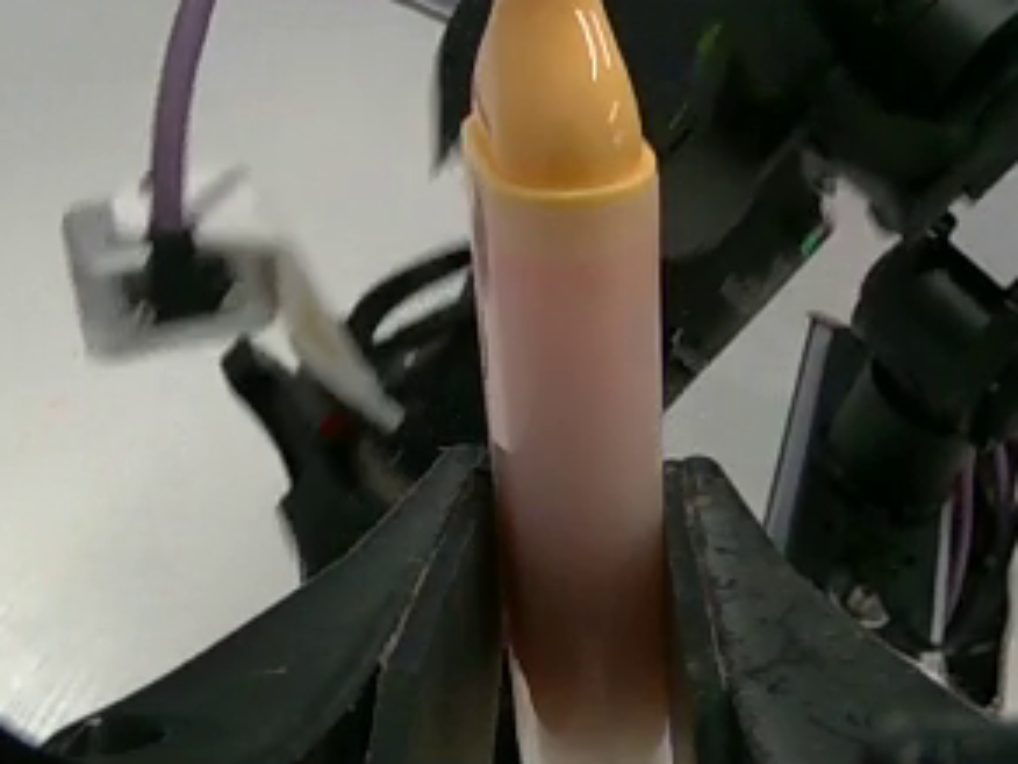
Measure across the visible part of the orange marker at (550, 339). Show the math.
Actual size: about 1.5 cm
Edge pixels: (483, 345), (660, 331)
Apparent size = sqrt((660 - 483)^2 + (345 - 331)^2) = 178 px
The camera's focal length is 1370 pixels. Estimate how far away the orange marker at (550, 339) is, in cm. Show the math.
Distance from the camera = focal length * actual size / apparent size = 1370 * 1.5 / 178 = 11.5 cm
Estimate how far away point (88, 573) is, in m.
0.486
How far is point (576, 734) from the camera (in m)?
0.135
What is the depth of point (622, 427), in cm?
12.0
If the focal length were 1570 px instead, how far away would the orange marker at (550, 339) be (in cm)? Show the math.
Distance from the camera = focal length * actual size / apparent size = 1570 * 1.5 / 178 = 13.2 cm
